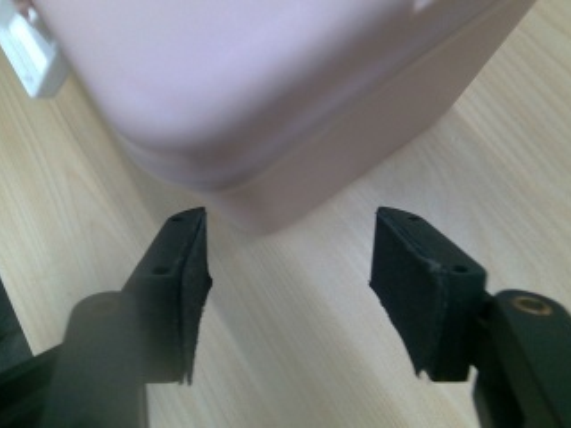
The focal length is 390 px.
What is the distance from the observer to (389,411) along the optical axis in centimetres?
20.6

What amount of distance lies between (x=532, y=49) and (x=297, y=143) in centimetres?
20.5

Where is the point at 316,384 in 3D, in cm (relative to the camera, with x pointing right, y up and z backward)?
(1.6, -9.2, -21.1)

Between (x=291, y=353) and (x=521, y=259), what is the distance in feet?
0.437

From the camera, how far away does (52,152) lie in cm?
24.9

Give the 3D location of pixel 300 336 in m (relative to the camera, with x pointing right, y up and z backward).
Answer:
(0.008, -0.068, -0.216)

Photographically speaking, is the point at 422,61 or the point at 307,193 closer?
the point at 422,61

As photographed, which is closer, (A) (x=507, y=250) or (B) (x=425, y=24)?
(B) (x=425, y=24)

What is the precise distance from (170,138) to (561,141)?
22.5 centimetres

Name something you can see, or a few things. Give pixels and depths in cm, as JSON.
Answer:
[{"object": "latch", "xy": [27, 43], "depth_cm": 14.1}, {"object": "box", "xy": [281, 98], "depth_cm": 9.2}]

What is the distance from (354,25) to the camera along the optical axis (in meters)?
0.089

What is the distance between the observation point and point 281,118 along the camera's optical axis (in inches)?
3.79

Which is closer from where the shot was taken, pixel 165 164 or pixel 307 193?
pixel 165 164

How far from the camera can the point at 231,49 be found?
88mm

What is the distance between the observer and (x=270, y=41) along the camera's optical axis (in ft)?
0.286

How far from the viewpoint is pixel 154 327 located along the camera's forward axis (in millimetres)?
73

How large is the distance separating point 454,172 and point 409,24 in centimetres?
14.6

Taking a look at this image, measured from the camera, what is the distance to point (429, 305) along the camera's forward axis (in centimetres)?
7.9
